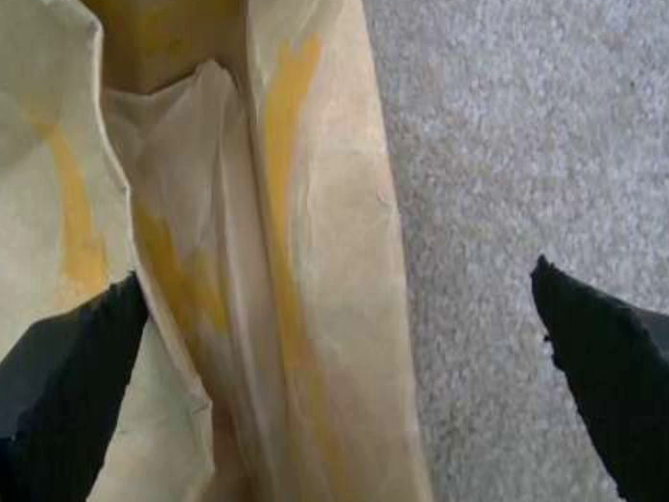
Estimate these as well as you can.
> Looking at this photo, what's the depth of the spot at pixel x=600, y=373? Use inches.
4.0
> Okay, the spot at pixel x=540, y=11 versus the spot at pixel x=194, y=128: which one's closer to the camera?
spot at pixel x=194, y=128
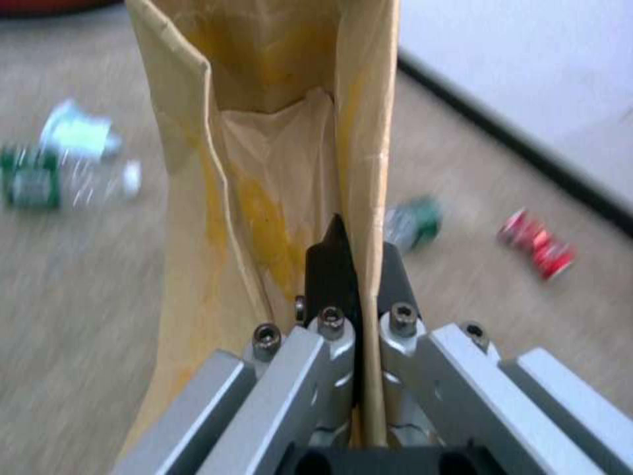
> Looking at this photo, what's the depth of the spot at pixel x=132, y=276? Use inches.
17.2
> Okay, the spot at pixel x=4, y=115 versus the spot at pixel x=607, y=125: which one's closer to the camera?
spot at pixel x=4, y=115
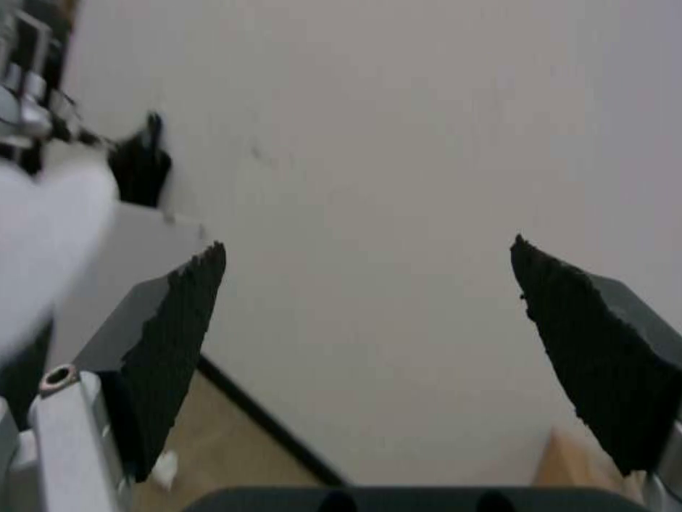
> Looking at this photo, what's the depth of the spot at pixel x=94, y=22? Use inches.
68.1
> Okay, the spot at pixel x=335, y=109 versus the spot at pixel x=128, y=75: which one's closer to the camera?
spot at pixel x=335, y=109
